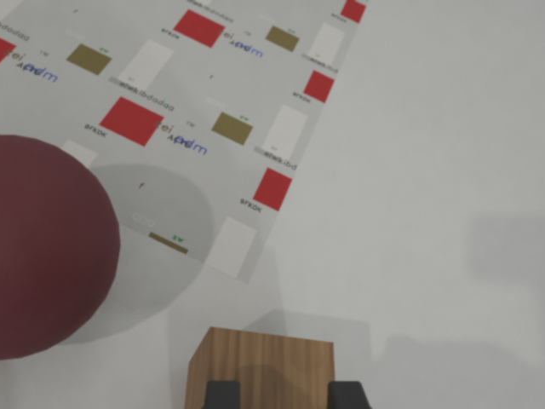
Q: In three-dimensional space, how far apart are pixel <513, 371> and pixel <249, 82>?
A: 18 centimetres.
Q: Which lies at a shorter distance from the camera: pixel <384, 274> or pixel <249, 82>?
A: Pixel <384, 274>.
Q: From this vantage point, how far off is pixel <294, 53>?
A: 29 centimetres.
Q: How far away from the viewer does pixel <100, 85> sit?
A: 24 centimetres.
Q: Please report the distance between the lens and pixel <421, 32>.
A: 34 centimetres.
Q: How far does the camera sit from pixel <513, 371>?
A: 23 centimetres.
